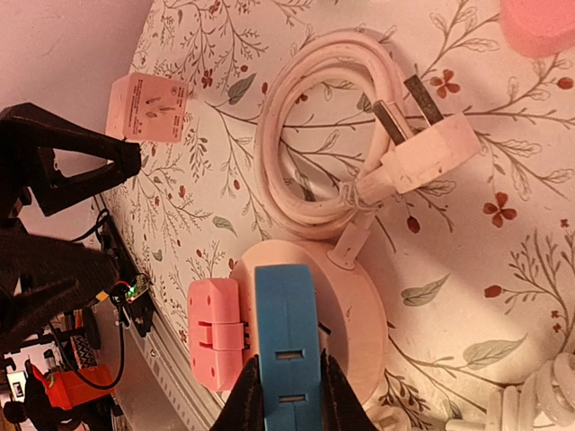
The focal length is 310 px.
Query: i need the depth for the surface at (434, 45)
Result: around 12.2 cm
Query: Which is closer: the surface at (112, 203), the surface at (259, 118)?
Result: the surface at (259, 118)
Query: Of the surface at (224, 180) and the surface at (540, 278), which lies nearer to the camera?
Result: the surface at (540, 278)
Query: Along the viewing direction, how far away is the surface at (355, 209)?
Result: around 13.3 cm
Query: The surface at (447, 68) is how far from the camera?
Result: around 11.9 cm
Query: how far apart the surface at (540, 278) and the surface at (434, 45)
Result: around 11.8 cm
